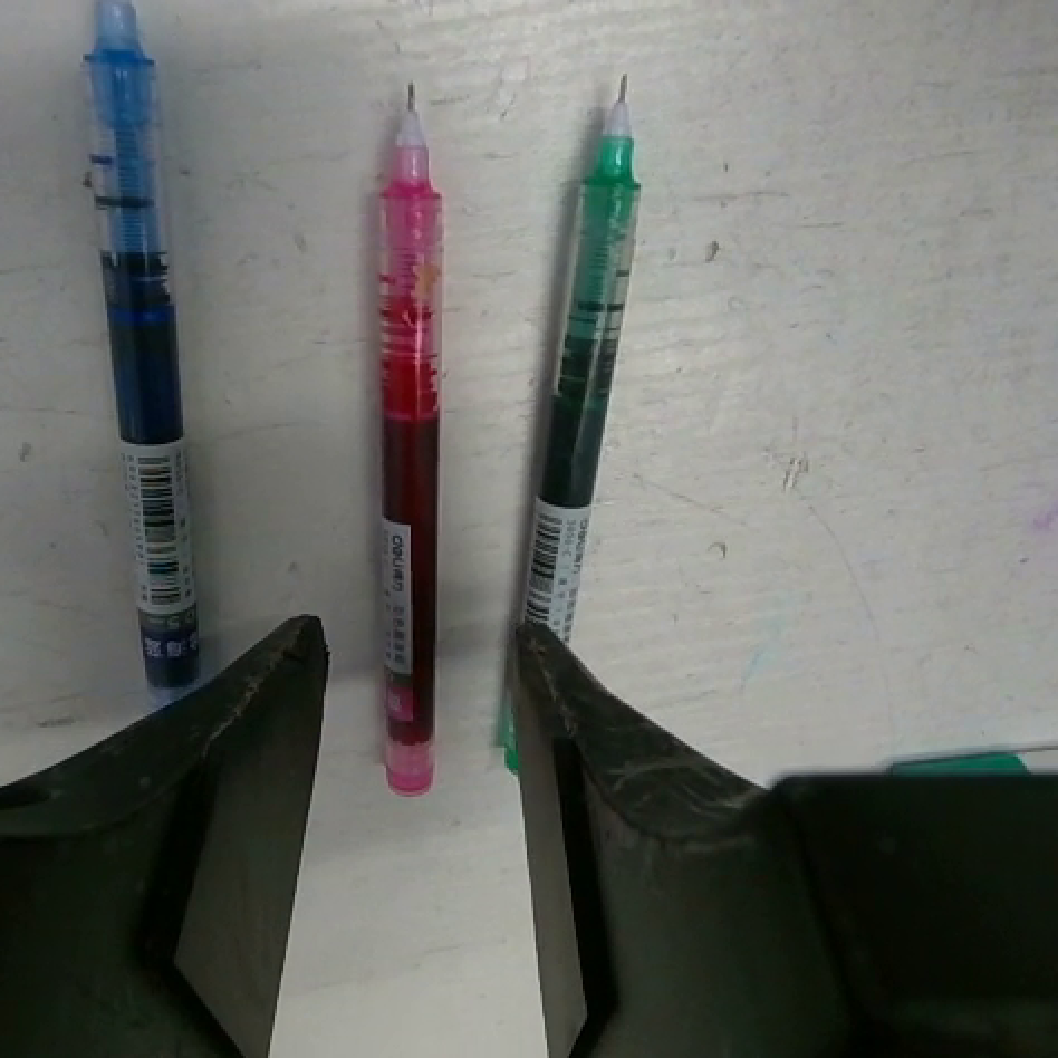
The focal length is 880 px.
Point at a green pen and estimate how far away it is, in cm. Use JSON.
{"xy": [610, 188], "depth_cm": 13.0}
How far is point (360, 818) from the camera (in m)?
0.183
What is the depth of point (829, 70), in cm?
13.3
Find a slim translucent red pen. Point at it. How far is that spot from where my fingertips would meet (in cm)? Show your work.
Where the fingertips would meet: at (416, 643), depth: about 14.9 cm
Slim translucent red pen: at (407, 202), depth: about 12.6 cm
Forward = object depth - fingertip depth = 12.6 - 14.9 = -2.3 cm
Right of the fingertips: about 0.0 cm
Down from the fingertips: about -6.6 cm
Straight-line distance = sqrt(forward^2 + right^2 + down^2) = sqrt((-2.3)^2 + 0.0^2 + (-6.6)^2) = 7.0 cm
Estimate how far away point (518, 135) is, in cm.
13.0
